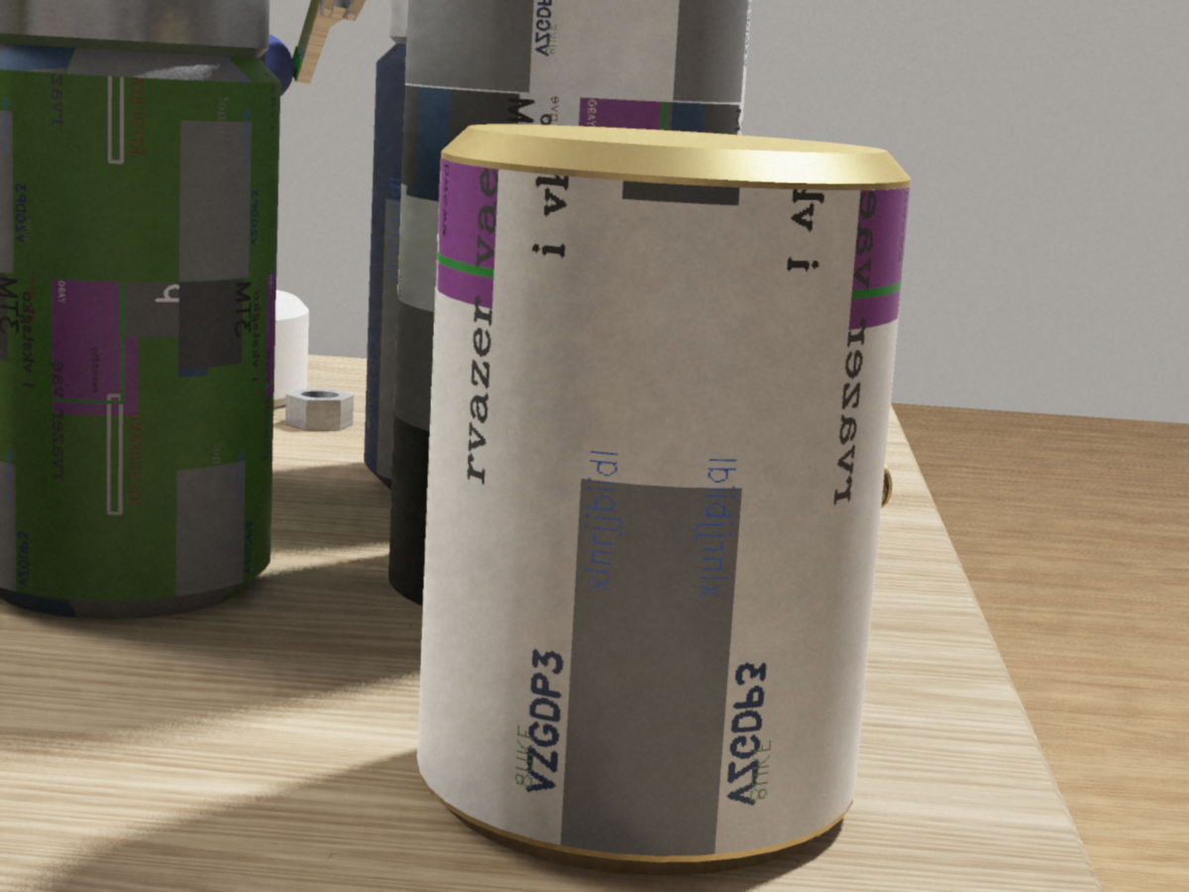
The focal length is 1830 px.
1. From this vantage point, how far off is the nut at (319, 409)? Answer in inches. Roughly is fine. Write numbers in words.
Twenty-three inches
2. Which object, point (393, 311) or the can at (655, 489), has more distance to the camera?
Point (393, 311)
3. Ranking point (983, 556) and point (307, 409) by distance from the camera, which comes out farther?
Point (983, 556)
